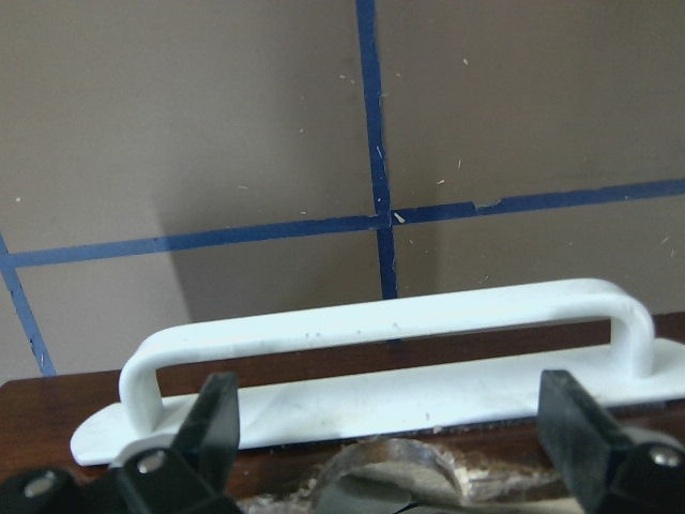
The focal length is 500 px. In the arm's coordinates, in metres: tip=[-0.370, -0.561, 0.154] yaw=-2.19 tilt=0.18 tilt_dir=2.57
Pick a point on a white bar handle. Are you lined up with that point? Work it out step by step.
White bar handle: pixel (385, 320)
Where the gripper would land: (372, 223)
Gap right in the picture ≈ 0.000 m
Gap up in the picture ≈ 0.016 m (measured in the arm's xy plane; from this camera angle, the point appears below the landing spot)
Picture right, in the arm's axes = (cos(yaw), sin(yaw)) = (cos(-2.19), sin(-2.19)) = (-0.580, -0.814)
Picture up, in the arm's axes = (-sin(yaw), cos(yaw)) = (0.814, -0.580)
Move = gap right × picture right + gap up × picture up = 0.000 × (-0.580, -0.814) + 0.016 × (0.814, -0.580) = (0.013, -0.009) m
New position = tip + move = (-0.370, -0.561) + (0.013, -0.009) = (-0.357, -0.570) m
Length of the move = √(0.013² + (-0.009)²) = 0.016 m
Lined up (within 0.02 m)? 0.016 < 0.02, so yes
